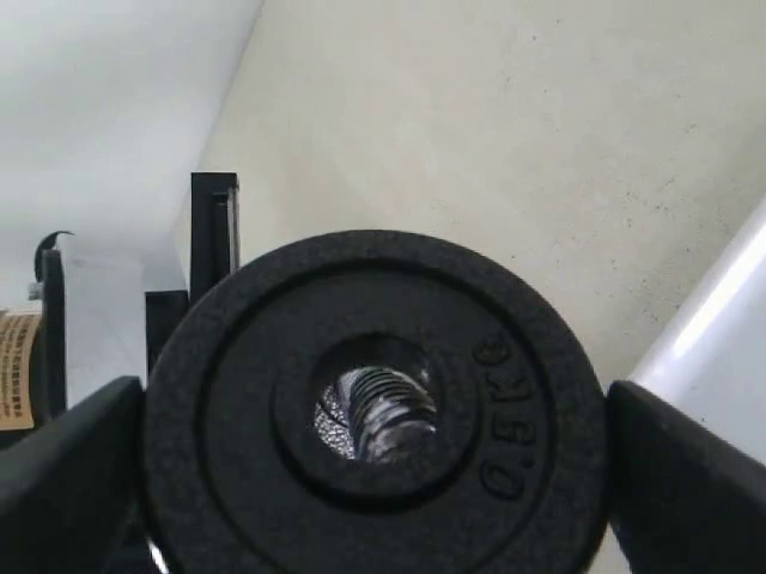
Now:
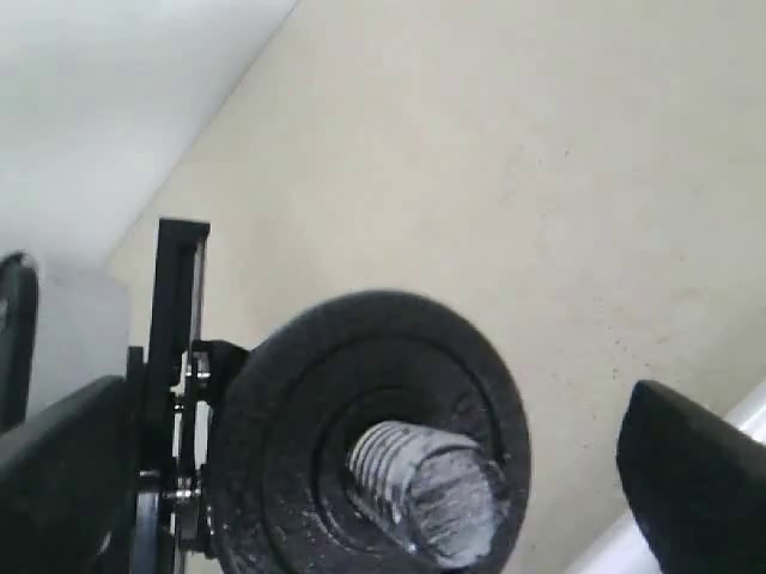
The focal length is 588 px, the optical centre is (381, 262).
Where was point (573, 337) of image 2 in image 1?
[587, 198]
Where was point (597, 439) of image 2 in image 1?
[620, 287]
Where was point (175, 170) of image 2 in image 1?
[209, 138]
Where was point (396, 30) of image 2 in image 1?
out of view
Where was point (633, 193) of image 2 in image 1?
[626, 41]
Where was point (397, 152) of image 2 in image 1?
[400, 64]
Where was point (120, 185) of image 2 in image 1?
[163, 163]
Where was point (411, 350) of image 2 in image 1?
moved
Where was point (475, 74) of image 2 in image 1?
out of view
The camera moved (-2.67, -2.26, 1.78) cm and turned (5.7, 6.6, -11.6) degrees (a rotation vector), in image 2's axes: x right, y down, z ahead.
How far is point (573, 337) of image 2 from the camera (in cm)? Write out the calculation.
Same point in image 1: (587, 198)
Lens distortion: small
With the camera's turn undone = (587, 198) rotated by (-5.7, -6.6, 11.6) degrees = (516, 292)
Disparity in x = 516 - 573 = -57 px
Pixels from centre = 516 - 381 = 135 px
Depth = (focal length · move right - pixels from centre · move ahead) / disparity = (588 · (-2.67) - 135 · 1.78) / (-57) = (-1569.96 - 240.3) / (-57) = -1810.26 / (-57) = 31.8 cm
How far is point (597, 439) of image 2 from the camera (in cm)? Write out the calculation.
Same point in image 1: (620, 287)
Lens distortion: small
With the camera's turn undone = (620, 287) rotated by (-5.7, -6.6, 11.6) degrees = (532, 383)
Disparity in x = 532 - 597 = -65 px
Pixels from centre = 532 - 381 = 151 px
Depth = (focal length · move right - pixels from centre · move ahead) / disparity = (588 · (-2.67) - 151 · 1.78) / (-65) = (-1569.96 - 268.78) / (-65) = -1838.74 / (-65) = 28.3 cm
